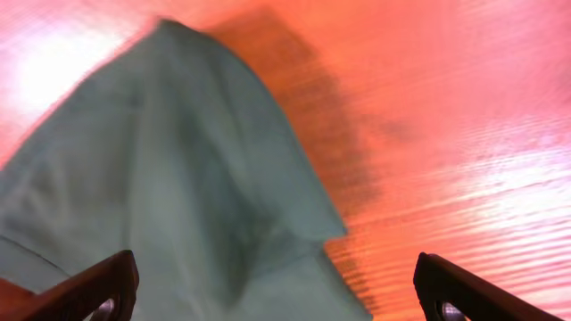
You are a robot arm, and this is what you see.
Say which is more distant from the camera: the spot at <286, 291> or the spot at <313, 123>.

spot at <286, 291>

Compute the depth of the spot at <313, 76> in camera coordinates. (Unit: meters)

0.208

Checking: how far is the spot at <505, 145> from the spot at <59, 97> (meters)?

0.347

Estimate the real-world distance between the spot at <110, 16> and the spot at <313, 76>. (Unit: meters)

0.154

Looking at this photo, what's the depth of the spot at <505, 145> (meters)?

0.210

Checking: how far is the spot at <257, 173> from my camera right now (meters)?

0.237

